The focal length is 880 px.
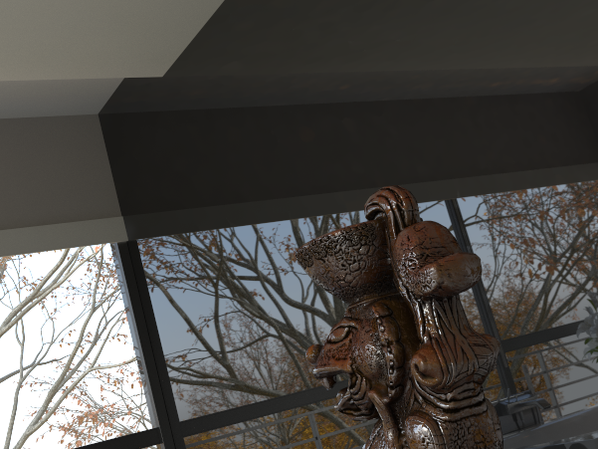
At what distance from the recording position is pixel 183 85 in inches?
172

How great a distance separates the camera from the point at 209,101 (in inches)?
164

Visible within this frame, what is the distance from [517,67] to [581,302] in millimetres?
699

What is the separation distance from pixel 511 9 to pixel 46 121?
132 inches

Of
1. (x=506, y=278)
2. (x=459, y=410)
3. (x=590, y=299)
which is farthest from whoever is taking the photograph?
(x=506, y=278)

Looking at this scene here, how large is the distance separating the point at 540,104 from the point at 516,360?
30.8 inches

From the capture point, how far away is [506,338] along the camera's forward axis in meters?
2.74

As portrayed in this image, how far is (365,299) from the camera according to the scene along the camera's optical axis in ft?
1.94

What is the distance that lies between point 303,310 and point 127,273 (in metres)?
1.80

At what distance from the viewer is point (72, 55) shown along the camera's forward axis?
4.06m

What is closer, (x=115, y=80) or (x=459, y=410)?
(x=459, y=410)

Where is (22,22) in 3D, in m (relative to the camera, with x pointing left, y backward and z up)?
(1.15, -3.66, 0.84)

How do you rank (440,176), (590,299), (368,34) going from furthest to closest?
(368,34) > (440,176) > (590,299)

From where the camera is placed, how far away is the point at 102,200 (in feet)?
17.1

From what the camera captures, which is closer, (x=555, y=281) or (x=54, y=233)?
(x=555, y=281)

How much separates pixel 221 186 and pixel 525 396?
1942mm

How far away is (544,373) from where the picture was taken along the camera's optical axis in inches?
104

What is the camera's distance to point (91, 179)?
5220mm

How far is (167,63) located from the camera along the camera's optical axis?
4.43 metres

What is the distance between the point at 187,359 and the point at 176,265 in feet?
1.68

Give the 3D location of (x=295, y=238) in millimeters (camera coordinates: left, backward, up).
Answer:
(17, -3687, -59)

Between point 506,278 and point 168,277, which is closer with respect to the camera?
point 506,278

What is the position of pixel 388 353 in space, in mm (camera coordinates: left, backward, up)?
(-56, -548, -80)
